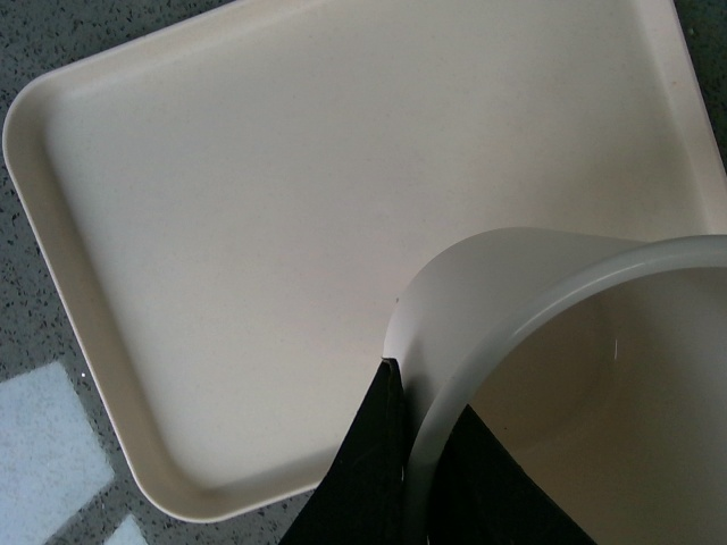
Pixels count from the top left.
The point at (249,419) from the point at (319,25), distance? (in centimetres) Answer in JSON.

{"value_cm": 18.9}

Distance of the point at (205,44) from the lens? (in centimetres) Answer in JSON.

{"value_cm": 20.9}

What's the depth of the point at (333,254) in this frame? (in centimetres) Answer in JSON.

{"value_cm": 21.4}

What is the true 3D distance from the point at (448,61) to the point at (205,44)? (in centimetres) Answer in JSON.

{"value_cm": 11.3}

